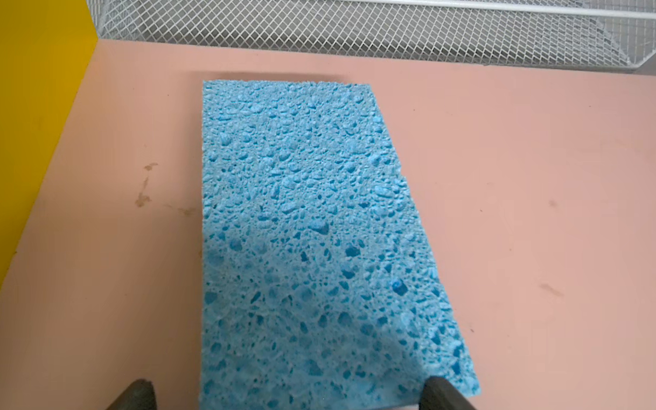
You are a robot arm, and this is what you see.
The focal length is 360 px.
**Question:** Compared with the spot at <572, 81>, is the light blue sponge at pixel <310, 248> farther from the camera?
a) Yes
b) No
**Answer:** b

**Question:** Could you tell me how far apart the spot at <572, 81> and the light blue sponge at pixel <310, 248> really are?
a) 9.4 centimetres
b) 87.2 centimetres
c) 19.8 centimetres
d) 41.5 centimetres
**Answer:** c

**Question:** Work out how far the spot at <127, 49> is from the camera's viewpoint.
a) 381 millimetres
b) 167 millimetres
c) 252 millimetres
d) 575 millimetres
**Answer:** b

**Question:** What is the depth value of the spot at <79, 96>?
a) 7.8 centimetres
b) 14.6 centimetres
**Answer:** b

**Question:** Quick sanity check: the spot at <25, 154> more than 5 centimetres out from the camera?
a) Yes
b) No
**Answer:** a

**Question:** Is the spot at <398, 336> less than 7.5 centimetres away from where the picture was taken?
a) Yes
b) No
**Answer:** b

